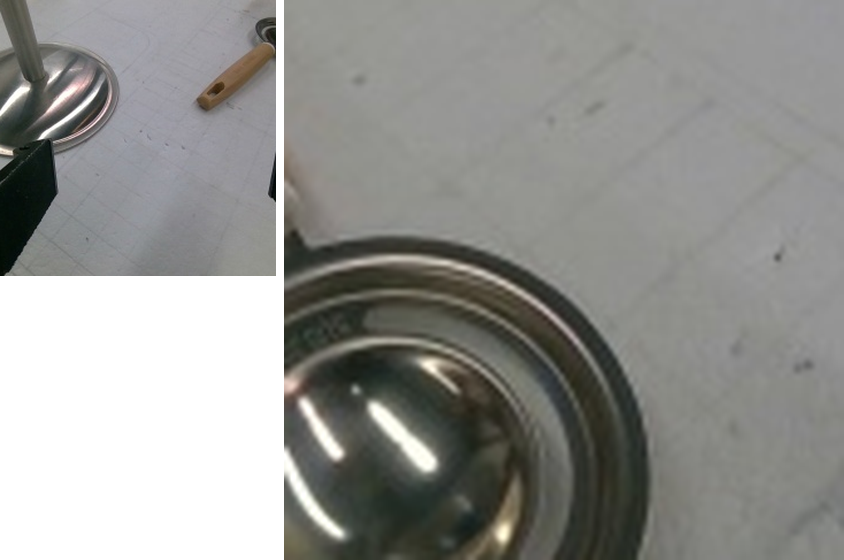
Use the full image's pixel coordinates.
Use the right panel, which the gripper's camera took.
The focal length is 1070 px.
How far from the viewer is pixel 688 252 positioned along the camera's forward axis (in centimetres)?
18.3

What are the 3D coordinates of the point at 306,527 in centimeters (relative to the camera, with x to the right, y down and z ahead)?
(-3.6, 3.4, 14.6)

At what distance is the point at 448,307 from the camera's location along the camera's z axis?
0.162 metres

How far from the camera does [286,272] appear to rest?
0.159 meters

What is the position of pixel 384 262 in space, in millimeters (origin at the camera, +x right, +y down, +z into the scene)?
(-28, -3, 163)

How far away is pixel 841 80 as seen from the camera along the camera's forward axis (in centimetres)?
20.5

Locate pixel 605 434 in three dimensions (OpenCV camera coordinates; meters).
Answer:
(0.005, 0.021, 0.154)

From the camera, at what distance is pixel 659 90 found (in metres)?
0.202

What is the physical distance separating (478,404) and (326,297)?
1.13 inches

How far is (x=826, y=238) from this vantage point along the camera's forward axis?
0.611ft

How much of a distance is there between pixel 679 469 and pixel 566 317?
2.7 centimetres

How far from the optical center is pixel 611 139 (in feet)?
0.640

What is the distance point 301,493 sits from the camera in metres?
0.148

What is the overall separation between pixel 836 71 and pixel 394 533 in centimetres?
11.9

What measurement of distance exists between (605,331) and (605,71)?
5.6 cm

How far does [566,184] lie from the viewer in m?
0.189

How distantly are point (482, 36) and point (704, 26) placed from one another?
42 millimetres
